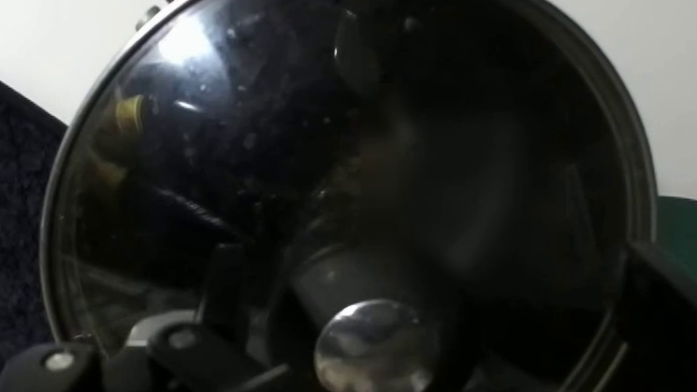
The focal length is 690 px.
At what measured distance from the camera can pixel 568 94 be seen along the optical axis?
7.89 inches

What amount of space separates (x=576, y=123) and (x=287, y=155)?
84mm

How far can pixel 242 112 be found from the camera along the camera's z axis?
19.0 centimetres

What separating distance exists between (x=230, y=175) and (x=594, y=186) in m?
0.11

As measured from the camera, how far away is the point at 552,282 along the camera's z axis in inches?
8.37

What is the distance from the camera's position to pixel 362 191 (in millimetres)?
197

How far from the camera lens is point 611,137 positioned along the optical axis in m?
0.20

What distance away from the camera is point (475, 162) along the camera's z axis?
20.1 cm

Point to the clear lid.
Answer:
[301,153]

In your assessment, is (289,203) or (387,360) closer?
(387,360)

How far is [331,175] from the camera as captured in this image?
7.68 inches

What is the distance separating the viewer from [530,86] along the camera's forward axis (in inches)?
7.82

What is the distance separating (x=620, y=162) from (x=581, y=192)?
0.01 metres

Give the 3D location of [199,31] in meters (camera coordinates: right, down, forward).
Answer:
(-0.041, -0.045, 0.185)

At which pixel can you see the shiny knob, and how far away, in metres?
(379, 355), 0.164 metres

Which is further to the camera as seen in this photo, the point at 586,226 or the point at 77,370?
the point at 586,226

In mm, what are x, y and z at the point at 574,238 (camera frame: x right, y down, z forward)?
(68, 13, 211)

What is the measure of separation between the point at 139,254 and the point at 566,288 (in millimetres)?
129

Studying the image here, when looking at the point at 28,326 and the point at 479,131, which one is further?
the point at 28,326
